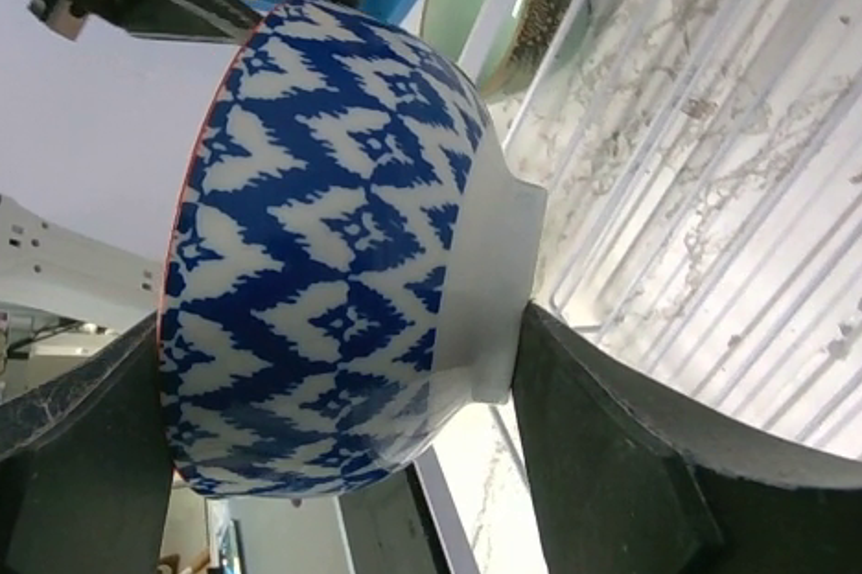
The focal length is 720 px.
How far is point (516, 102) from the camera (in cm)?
45.7
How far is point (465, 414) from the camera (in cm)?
46.5
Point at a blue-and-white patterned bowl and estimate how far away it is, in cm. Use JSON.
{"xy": [356, 240], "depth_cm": 11.5}
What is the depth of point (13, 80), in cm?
77.3
